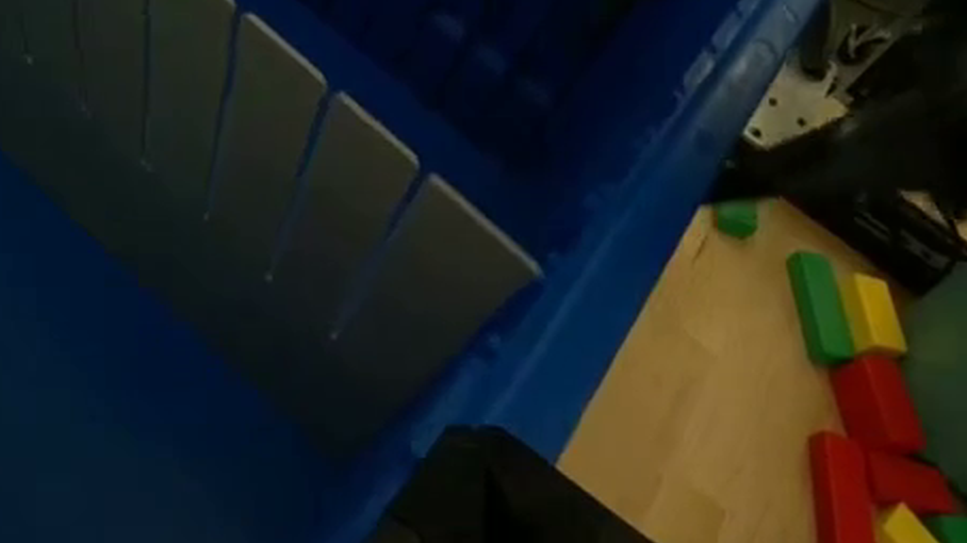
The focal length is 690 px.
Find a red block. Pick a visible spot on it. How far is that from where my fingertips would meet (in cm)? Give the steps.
Where the fingertips would meet: pixel (480, 456), depth ≈ 11.0 cm
Red block: pixel (844, 514), depth ≈ 41.4 cm
Ahead = object depth - fingertip depth = 41.4 - 11.0 = 30.4 cm
Right of the fingertips ≈ 24.9 cm
Down from the fingertips ≈ 8.9 cm
Distance = √(ahead² + right² + down²) = √(30.4² + 24.9² + 8.9²) = 40.3 cm
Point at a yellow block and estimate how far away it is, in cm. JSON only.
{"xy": [867, 301], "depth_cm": 49.3}
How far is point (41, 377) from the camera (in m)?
0.300
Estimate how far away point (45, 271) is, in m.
0.328
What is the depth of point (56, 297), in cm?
31.8
